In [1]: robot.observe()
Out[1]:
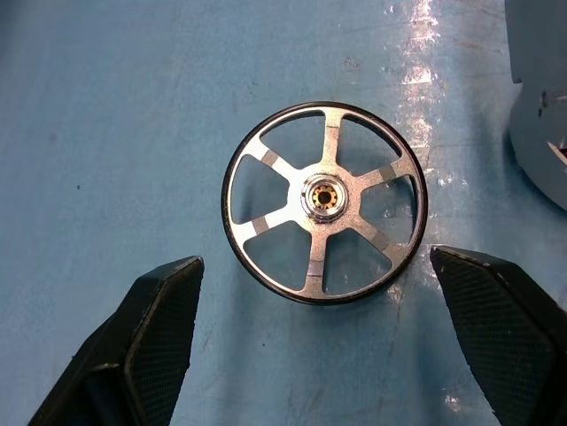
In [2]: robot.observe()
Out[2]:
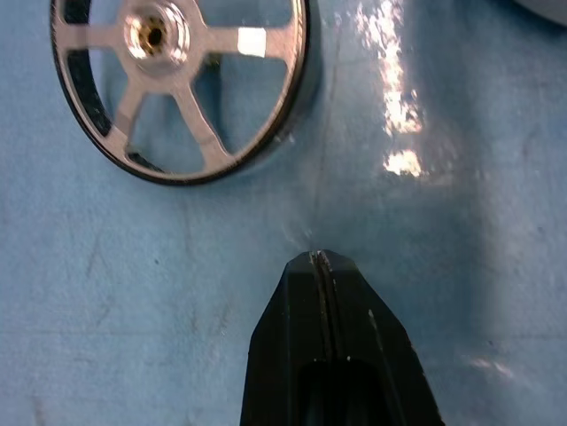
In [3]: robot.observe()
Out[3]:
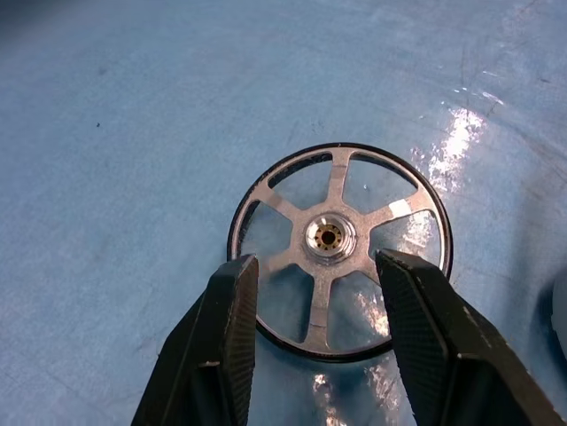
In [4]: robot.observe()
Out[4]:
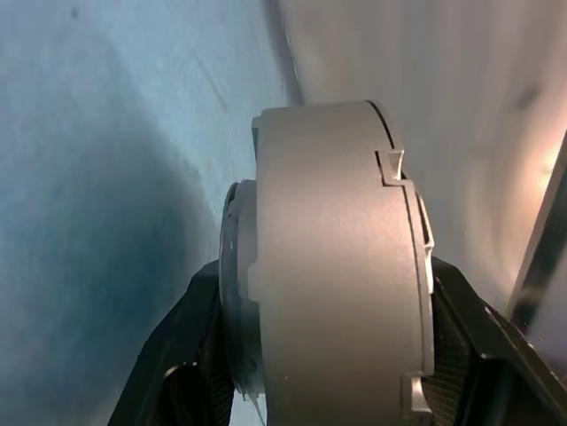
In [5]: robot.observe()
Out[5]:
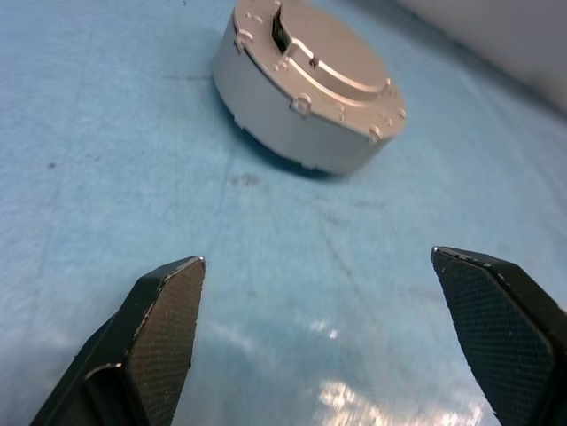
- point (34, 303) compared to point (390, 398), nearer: point (34, 303)
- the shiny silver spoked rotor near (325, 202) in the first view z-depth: 14.4cm
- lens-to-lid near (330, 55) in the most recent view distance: 16.0cm
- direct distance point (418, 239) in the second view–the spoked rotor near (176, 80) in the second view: 8.5cm
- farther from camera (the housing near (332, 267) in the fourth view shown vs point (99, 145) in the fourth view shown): point (99, 145) in the fourth view shown
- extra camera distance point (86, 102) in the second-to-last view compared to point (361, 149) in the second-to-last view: 2.7cm
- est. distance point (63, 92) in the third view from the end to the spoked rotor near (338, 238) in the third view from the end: 21.0cm
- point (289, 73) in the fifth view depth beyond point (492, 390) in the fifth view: 6.9cm
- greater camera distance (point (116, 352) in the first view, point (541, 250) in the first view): point (541, 250) in the first view
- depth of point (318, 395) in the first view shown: 15.5cm
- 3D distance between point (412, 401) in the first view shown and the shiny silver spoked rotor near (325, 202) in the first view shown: 8.9cm
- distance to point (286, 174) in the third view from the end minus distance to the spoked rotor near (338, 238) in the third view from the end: 2.9cm
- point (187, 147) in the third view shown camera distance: 19.8cm
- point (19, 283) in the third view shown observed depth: 15.9cm
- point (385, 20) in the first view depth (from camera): 19.2cm
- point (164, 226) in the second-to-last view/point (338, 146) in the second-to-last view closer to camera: point (338, 146) in the second-to-last view
